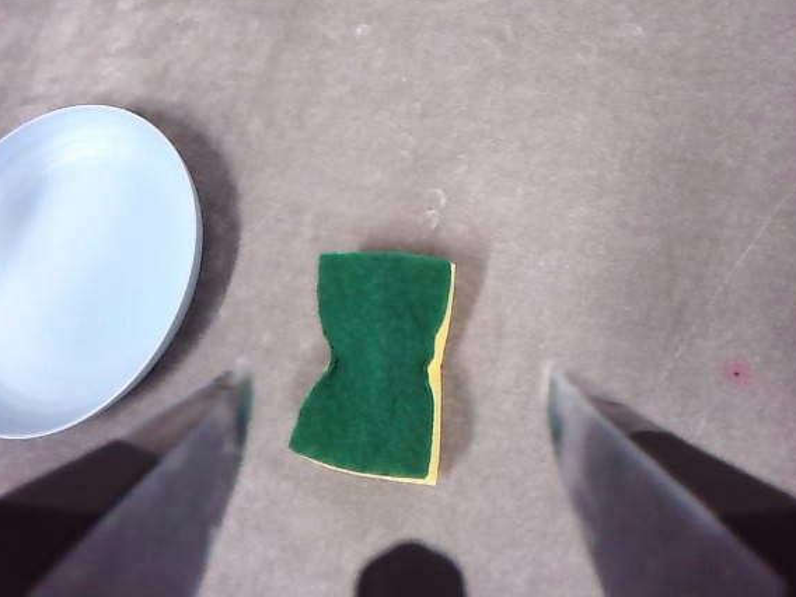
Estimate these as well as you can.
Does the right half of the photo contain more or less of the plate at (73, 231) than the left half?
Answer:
less
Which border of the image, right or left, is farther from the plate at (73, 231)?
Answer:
right
